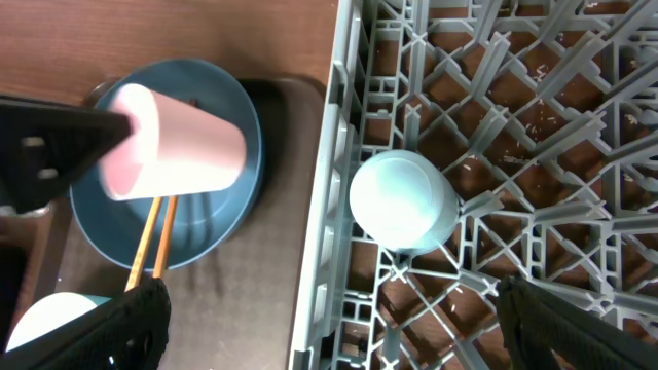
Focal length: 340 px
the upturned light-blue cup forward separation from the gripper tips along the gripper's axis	10.4 cm
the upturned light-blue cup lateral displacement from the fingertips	4.5 cm to the right
